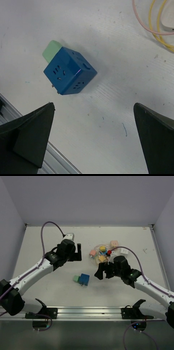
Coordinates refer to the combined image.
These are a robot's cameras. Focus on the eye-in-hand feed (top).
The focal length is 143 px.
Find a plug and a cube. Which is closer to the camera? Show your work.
Plug: at (51, 50), depth ≈ 27.3 cm
Cube: at (70, 72), depth ≈ 22.7 cm
Compare the depths: 22.7 < 27.3
Closer: cube
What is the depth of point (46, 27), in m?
0.323
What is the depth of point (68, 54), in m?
0.229
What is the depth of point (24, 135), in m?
0.089
